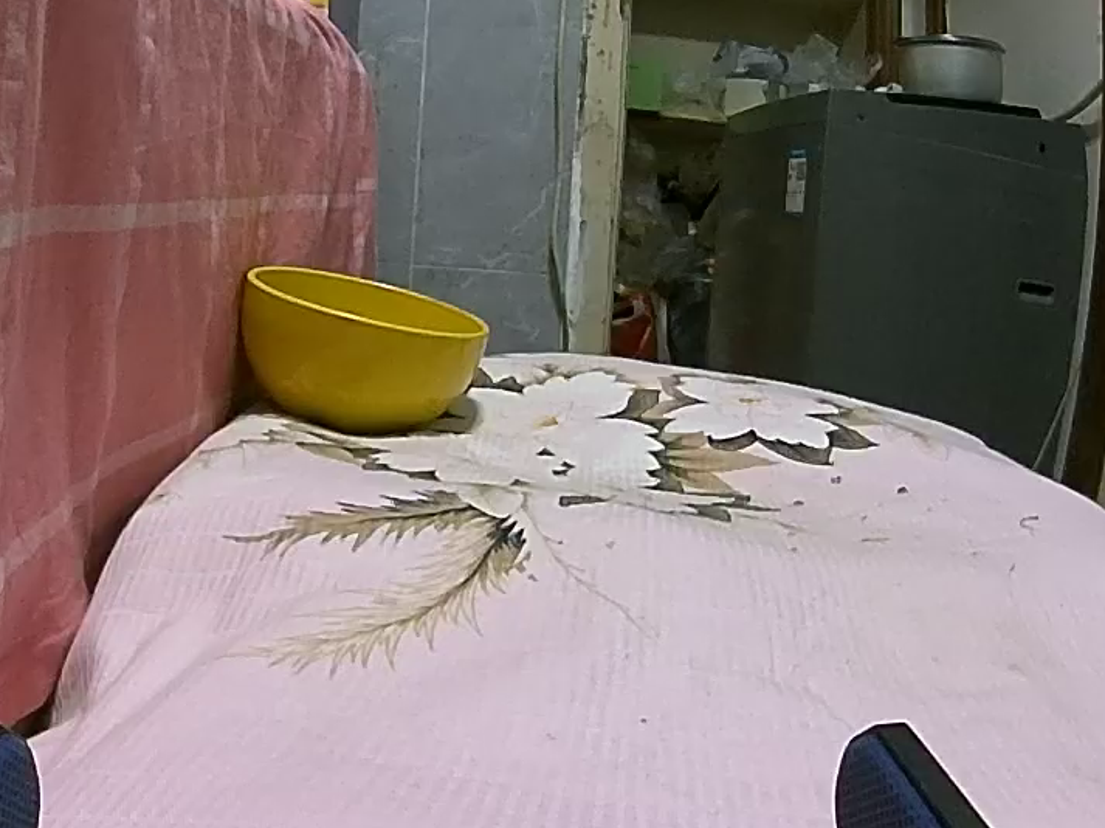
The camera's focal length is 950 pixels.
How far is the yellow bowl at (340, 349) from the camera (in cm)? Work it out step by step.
True size ≈ 12.2 cm
Opposite edges: (241, 324), (468, 384)
Apparent size = sqrt((468 - 241)^2 + (384 - 324)^2) = 235 px
Distance from the camera = focal length * true size / apparent size = 950 * 12.2 / 235 = 49.3 cm
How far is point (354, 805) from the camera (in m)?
0.19
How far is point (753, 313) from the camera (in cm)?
150.0
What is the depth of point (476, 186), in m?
0.91
